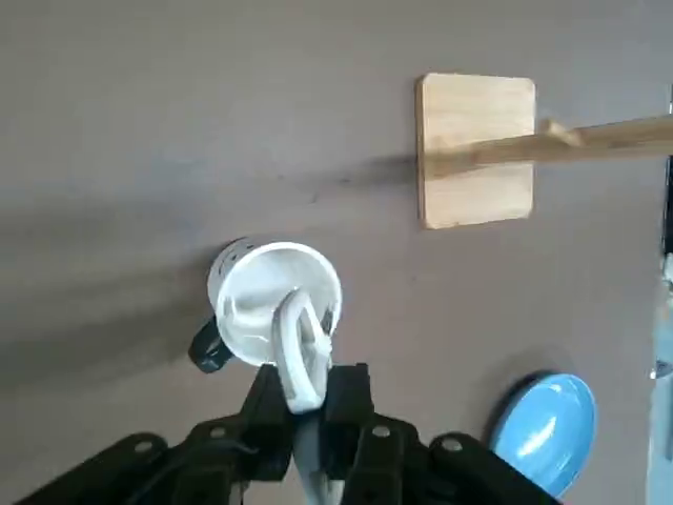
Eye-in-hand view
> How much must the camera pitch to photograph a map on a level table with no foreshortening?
~25 degrees
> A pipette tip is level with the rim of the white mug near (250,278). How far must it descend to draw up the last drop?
~73 mm
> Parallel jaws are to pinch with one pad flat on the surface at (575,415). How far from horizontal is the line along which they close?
~75 degrees
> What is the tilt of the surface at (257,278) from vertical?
~80 degrees
